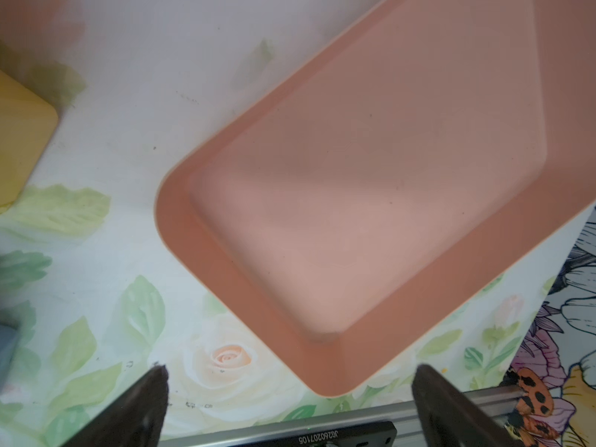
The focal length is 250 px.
camera to point column 474, row 386 distance pls
[millimeters] Just the number. 311
Find which of point column 370, row 101 and point column 545, row 93 lies farther from the camera. point column 545, row 93
I need the actual distance from point column 493, row 67 to point column 545, row 93, not the on-screen one. [millimeters] Just the number. 56
Is distance camera to point column 493, row 67 smaller than 300 mm? Return a boolean. true
Please compute the straight-line distance between point column 474, row 386 and point column 456, row 206. [millimeters] Just the number. 245
How far from point column 9, row 298 is point column 370, row 101? [millimeters] Just the number. 238
What's the depth to point column 9, row 298? [millimeters] Just the number. 137
